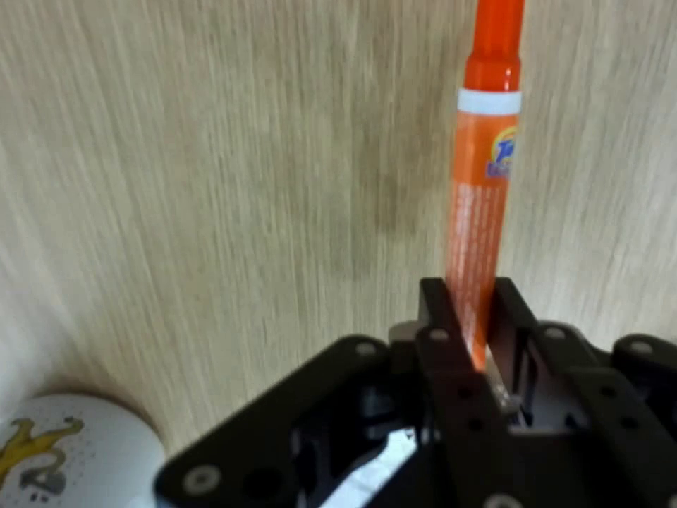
nearer the camera? the marker @ (489, 141) or the spot at pixel (188, 434)
The marker @ (489, 141).
Give me the range from the camera to the spot at pixel (144, 363). Measure in cm.
23.9 cm.
Which of these is closer to the viewer: the spot at pixel (125, 179) or the spot at pixel (15, 291)?
The spot at pixel (125, 179).
From this vantage point, how far off is the spot at pixel (562, 245) (cm)?
19.2 cm.
Along the viewing direction, how far away is the spot at pixel (233, 255) (cm)?
20.4 cm.
please estimate depth for the spot at pixel (1, 485)
Measure in cm.
19.9 cm.
How far off is the spot at pixel (562, 245) from the marker @ (489, 141) (cm)?
7.7 cm.
